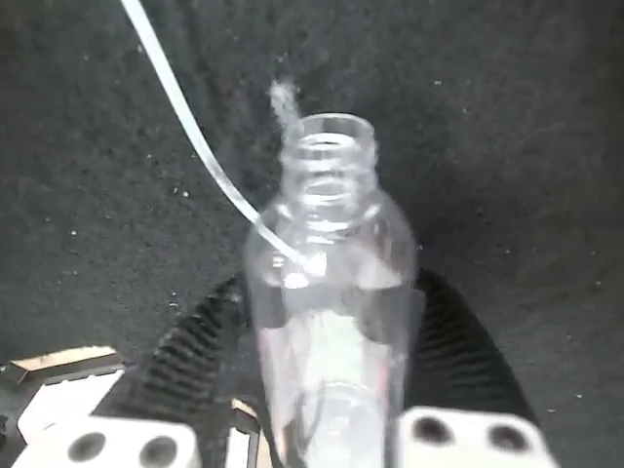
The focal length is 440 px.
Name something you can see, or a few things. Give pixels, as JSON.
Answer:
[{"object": "gripped bottle", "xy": [327, 224]}]

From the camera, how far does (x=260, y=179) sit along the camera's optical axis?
0.125m

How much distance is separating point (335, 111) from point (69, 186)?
0.086 m

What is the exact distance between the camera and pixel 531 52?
9.8cm

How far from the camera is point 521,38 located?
0.319ft

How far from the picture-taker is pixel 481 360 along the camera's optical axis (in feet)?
0.304

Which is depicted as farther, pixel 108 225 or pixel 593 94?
pixel 108 225

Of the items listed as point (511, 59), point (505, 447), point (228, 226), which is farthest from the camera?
point (228, 226)

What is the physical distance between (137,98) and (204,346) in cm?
6.6

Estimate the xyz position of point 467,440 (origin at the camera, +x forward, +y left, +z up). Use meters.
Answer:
(0.075, -0.027, -0.036)

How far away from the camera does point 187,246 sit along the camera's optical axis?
0.143 metres

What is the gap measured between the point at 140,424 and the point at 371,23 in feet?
0.303

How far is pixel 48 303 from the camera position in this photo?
6.64 inches

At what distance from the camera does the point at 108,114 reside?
4.73 inches

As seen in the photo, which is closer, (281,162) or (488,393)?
(488,393)

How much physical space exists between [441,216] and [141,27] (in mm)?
91

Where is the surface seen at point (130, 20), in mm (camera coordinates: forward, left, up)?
(104, 41, 49)

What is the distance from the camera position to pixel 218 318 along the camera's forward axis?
10.9cm
